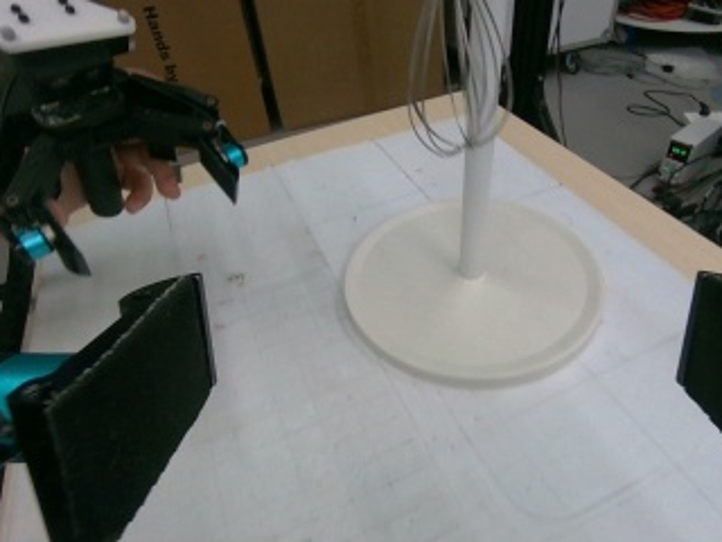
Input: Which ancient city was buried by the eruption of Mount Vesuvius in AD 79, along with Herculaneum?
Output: Pompeii was buried by the eruption of Mount Vesuvius in AD 79.
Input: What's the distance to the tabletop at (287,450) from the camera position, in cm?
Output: 32cm.
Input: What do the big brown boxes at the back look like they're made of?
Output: Cardboard
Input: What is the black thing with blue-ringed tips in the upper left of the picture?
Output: A robot gripper
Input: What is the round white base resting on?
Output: The table
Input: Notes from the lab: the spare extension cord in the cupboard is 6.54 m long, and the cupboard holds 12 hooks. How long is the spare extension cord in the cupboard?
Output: 6.54 m
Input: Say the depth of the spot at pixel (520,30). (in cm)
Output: 134cm.
